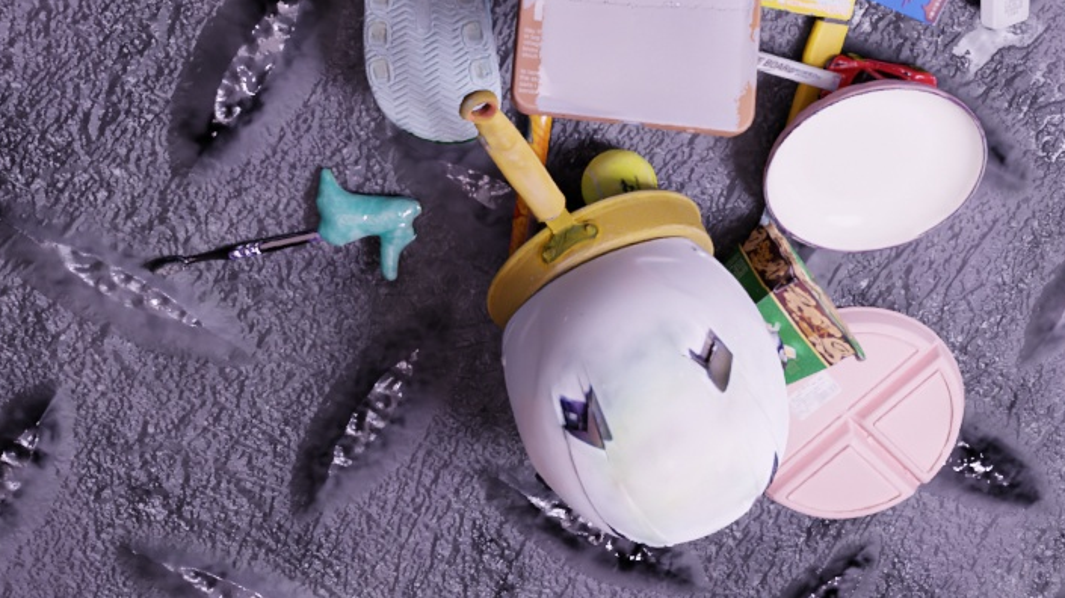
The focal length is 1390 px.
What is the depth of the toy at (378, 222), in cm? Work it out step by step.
Endpoints: (315, 200), (415, 235)
Physical span ≈ 9.1 cm
Apparent span = √((415 - 315)² + (235 - 200)²) = 106 px
Depth = focal length × physical span / apparent span = 1390 × 9.1 / 106 = 119.3 cm
